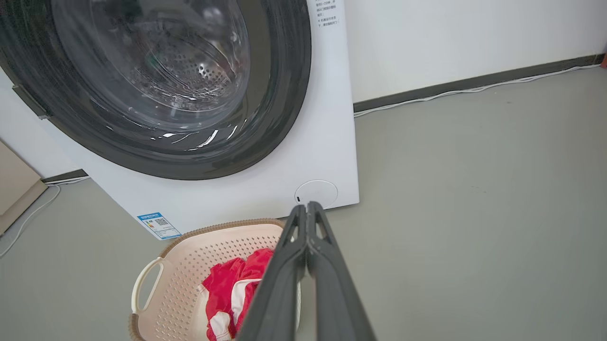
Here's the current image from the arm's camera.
which is deeper point (269,195) or point (213,176)
point (269,195)

What distance is point (117,53) from the camera at? In centimeters, please. No need to be exact. Digits only.
39

Give an estimate of the distance between point (269,195) and point (56,69). In centimeters, please. No need to be exact. Digits only.
46

the depth at point (66,115)? In centimeters, please. No need to be exact. Digits only.
40

Less than 69 centimeters from the camera: is that where point (56,69) is? Write 1 for yes and 0 for no.
1

Compute the norm of the vector from point (132,96) to point (213,176). In centimeters, please. No need to be exact. Digits only.
22

Can you tell how far point (515,285) is from the camera? In centimeters, please. No need to be exact. Digits only.
42

